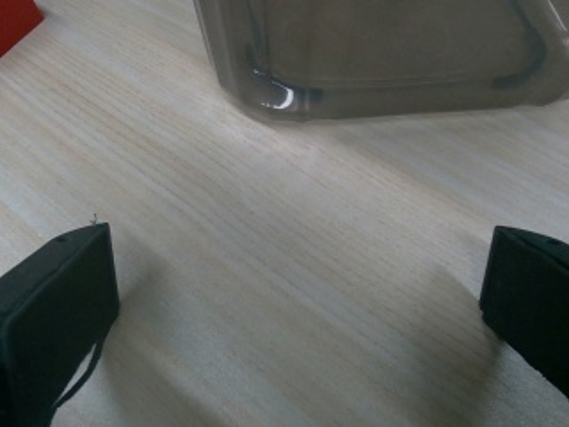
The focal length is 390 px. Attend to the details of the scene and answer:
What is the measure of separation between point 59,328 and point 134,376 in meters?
0.034

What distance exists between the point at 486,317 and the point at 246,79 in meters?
0.098

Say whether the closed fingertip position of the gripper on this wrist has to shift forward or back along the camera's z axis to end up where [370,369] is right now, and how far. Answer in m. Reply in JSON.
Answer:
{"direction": "back", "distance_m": 0.022}

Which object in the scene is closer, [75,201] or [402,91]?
[75,201]

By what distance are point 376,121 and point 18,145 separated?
112mm

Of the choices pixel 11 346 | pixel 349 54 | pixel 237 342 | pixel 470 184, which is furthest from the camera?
pixel 349 54

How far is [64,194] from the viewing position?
0.108m

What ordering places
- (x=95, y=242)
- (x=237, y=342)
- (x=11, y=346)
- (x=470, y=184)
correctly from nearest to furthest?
(x=11, y=346) < (x=95, y=242) < (x=237, y=342) < (x=470, y=184)

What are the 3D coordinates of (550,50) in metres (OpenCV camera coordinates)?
(0.093, -0.057, 0.140)

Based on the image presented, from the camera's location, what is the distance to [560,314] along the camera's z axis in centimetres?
7.0

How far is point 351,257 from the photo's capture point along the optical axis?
0.340 ft

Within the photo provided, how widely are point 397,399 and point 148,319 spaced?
61mm

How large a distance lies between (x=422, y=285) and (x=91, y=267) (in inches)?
3.08

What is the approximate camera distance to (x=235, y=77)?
0.421 ft

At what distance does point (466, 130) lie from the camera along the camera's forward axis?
0.126 meters

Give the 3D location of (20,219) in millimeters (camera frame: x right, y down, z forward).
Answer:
(-74, 2, 103)

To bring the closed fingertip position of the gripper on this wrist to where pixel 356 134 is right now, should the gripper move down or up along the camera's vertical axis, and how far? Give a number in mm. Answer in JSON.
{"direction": "up", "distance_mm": 31}

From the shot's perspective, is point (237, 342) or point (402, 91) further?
point (402, 91)

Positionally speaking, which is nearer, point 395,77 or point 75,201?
point 75,201

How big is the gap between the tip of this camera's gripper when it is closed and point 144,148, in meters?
0.052

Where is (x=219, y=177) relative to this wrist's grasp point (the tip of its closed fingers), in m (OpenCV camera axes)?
(-0.021, -0.017, 0.000)

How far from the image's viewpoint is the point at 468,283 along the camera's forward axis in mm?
102

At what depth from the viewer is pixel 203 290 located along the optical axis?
3.83 inches

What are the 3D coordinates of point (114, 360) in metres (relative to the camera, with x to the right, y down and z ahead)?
(-0.040, 0.035, 0.089)

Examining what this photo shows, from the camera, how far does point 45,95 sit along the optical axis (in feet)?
0.408

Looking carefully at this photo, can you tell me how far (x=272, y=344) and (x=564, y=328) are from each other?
0.057m

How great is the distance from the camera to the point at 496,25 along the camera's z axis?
0.482ft
